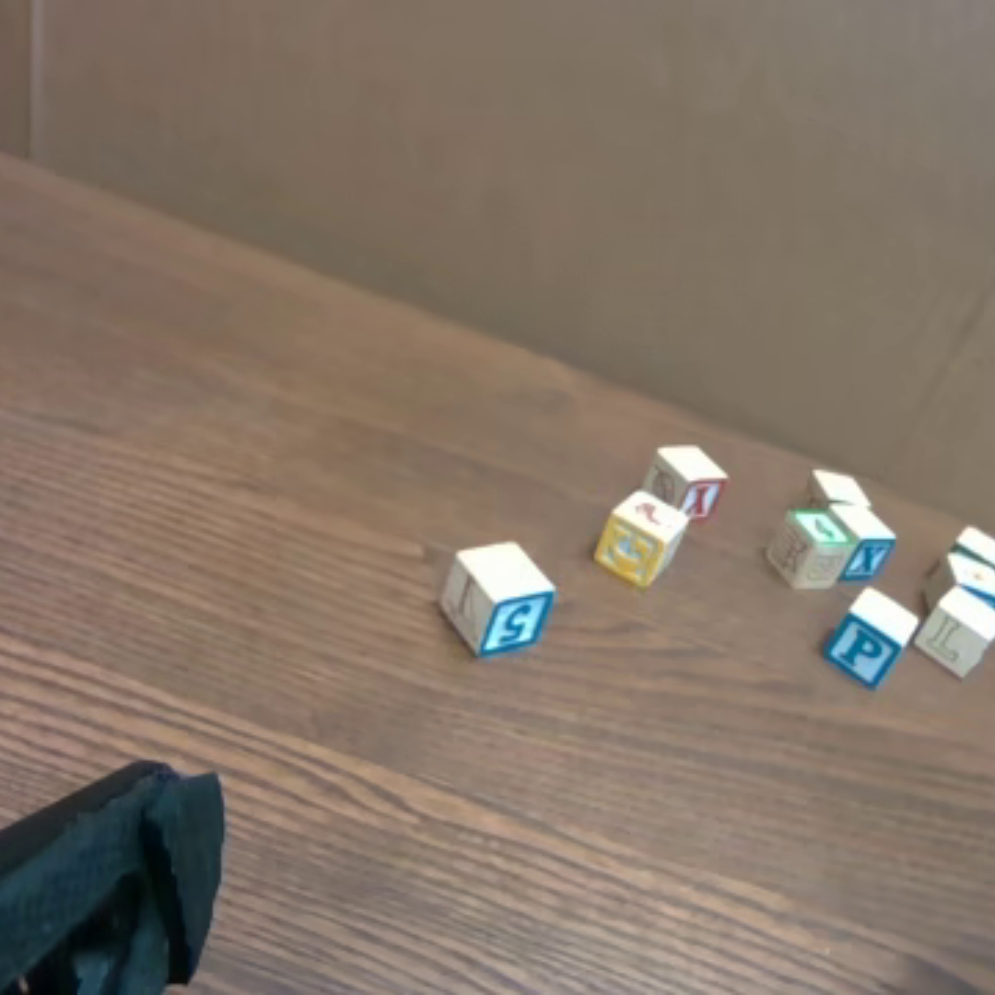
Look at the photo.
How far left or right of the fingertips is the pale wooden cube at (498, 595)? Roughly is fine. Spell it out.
left: fifty-one millimetres
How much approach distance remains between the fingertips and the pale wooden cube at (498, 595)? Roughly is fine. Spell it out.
two hundred twenty millimetres
